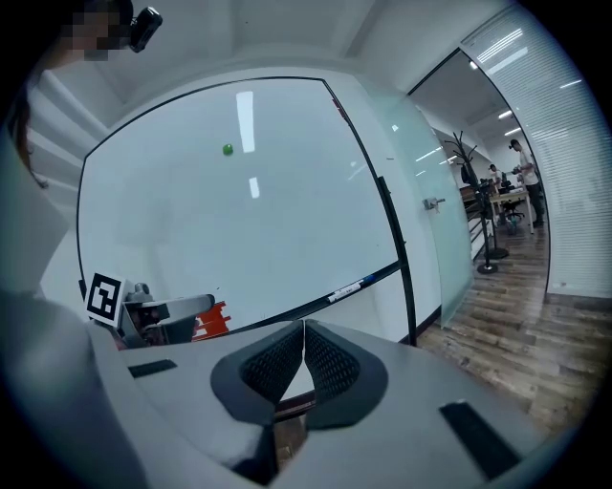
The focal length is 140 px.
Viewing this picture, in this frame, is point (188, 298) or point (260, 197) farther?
point (260, 197)

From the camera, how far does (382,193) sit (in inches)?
18.56

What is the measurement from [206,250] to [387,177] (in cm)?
108.4

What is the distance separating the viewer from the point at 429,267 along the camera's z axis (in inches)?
36.62

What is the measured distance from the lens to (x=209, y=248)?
335 millimetres

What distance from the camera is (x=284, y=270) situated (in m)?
0.380

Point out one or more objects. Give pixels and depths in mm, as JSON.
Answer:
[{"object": "magnet", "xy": [227, 148], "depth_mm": 348}]

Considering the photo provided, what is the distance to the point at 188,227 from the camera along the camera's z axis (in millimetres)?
322

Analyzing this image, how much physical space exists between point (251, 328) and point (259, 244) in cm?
23.0

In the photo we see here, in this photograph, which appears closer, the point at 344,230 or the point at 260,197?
the point at 260,197

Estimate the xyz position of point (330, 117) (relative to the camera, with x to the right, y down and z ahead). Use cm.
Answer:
(9.4, -50.1, 43.9)

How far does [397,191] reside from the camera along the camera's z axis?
2.837 feet

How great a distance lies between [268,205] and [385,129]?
4.039ft

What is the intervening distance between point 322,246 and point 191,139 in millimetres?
537

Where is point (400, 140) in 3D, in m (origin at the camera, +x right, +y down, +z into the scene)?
(0.759, -0.868, 0.882)

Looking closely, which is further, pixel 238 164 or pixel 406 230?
pixel 406 230

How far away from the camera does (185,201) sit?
0.320 metres

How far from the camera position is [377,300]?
2.640 feet
